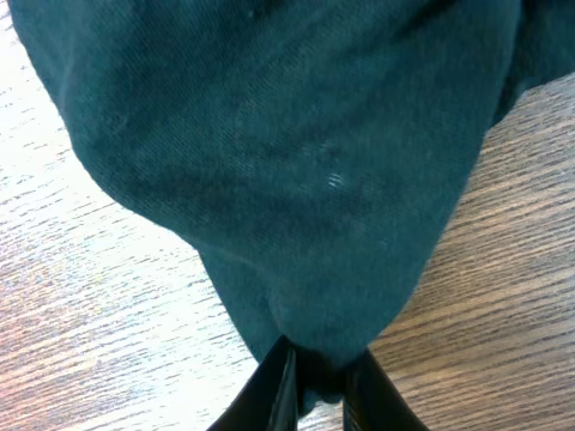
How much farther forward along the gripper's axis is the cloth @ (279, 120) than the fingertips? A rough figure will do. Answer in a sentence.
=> Along the gripper's pointing direction, the cloth lies ahead of the fingertips by 7 mm.
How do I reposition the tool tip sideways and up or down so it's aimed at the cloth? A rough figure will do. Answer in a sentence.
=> You point straight at the cloth after moving 8 mm left and 55 mm up.
